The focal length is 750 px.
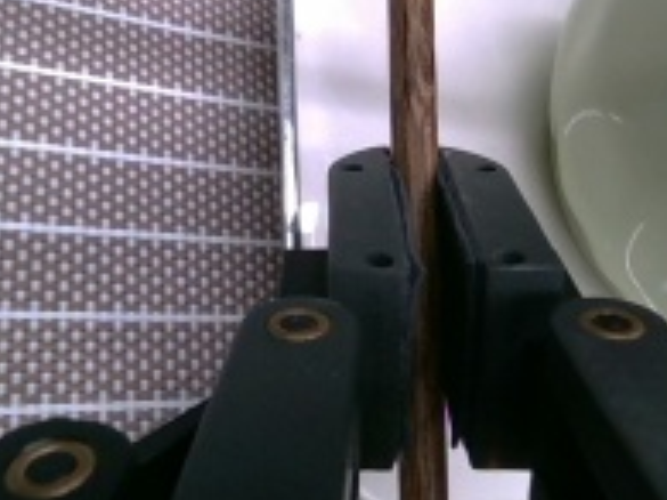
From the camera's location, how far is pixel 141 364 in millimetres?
106

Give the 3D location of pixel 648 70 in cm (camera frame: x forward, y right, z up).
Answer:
(10.9, 4.8, 2.7)

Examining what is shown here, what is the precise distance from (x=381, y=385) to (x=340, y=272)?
13 mm

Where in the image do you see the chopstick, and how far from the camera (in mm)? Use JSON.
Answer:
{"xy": [412, 8], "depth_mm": 105}

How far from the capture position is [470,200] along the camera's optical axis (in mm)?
91

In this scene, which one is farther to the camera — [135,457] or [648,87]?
[648,87]

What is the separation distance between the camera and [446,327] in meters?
0.088

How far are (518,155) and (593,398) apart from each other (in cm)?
9.7

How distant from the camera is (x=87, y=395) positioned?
0.101 m

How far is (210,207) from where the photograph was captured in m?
0.120

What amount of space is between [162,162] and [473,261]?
5.9cm

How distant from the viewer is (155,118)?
0.120 metres

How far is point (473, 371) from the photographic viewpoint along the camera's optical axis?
0.262 feet

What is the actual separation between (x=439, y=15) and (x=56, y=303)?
9.7 cm

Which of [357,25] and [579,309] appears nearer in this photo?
[579,309]

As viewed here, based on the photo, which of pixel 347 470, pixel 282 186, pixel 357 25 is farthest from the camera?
pixel 357 25

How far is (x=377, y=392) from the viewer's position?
0.078 meters

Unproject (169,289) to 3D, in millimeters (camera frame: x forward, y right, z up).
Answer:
(112, -24, -6)
